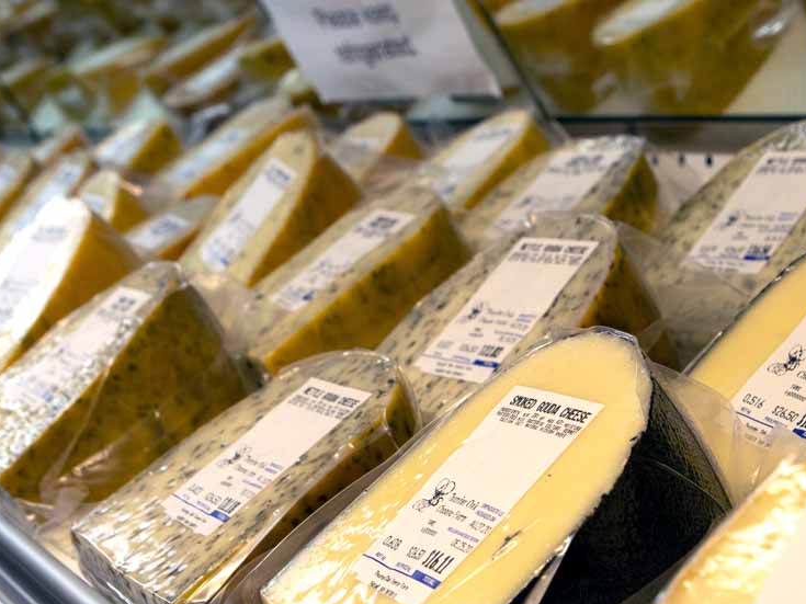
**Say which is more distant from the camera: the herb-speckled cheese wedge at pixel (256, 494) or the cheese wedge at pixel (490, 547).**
the herb-speckled cheese wedge

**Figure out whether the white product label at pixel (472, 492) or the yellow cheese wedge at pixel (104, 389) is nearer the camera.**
the white product label

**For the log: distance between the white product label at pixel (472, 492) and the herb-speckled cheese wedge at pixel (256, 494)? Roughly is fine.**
110 millimetres

